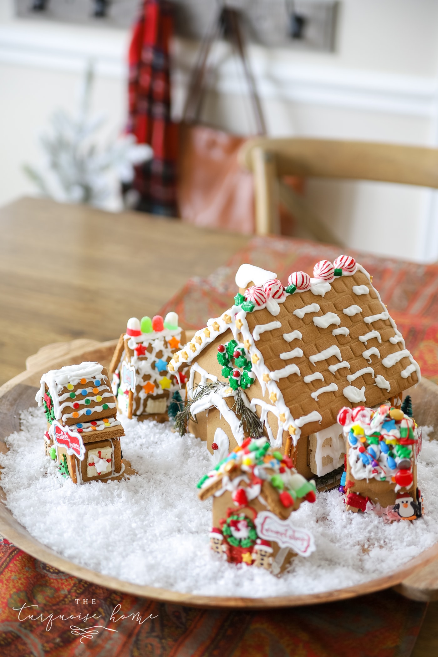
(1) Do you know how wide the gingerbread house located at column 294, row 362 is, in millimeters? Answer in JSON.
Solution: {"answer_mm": 190}
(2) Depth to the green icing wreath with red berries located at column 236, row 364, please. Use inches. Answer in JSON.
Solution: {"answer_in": 34.0}
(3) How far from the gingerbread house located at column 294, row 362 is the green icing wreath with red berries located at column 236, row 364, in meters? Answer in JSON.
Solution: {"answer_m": 0.054}
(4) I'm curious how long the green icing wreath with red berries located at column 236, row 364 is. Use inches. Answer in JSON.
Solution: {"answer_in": 1.7}
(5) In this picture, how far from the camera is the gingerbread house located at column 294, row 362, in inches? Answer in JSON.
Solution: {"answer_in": 33.1}
